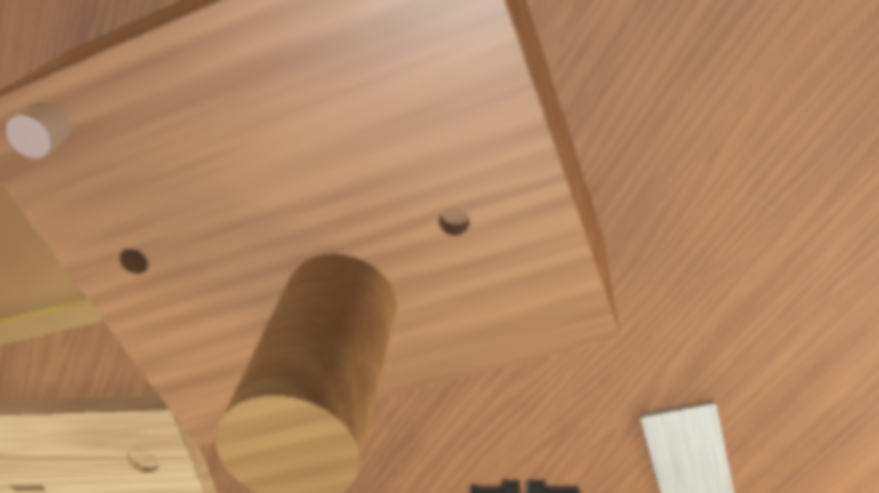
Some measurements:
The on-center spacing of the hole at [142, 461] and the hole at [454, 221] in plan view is 22.8 cm.
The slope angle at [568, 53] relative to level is 0 degrees.
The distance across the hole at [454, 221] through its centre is 0.9 cm.
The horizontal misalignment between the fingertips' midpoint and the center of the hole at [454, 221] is 3.1 cm.
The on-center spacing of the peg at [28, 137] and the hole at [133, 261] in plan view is 4.7 cm.
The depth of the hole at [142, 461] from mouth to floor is 0.4 cm.
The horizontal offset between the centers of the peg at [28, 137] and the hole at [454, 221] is 11.8 cm.
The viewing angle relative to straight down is 30 degrees.
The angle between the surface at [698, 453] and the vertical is 90 degrees.
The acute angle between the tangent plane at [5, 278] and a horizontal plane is 0 degrees.
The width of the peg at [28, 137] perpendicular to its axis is 1.2 cm.
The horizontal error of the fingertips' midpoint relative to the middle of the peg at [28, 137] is 13.4 cm.
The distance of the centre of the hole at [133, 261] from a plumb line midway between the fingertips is 12.7 cm.
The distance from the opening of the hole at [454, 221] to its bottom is 0.7 cm.
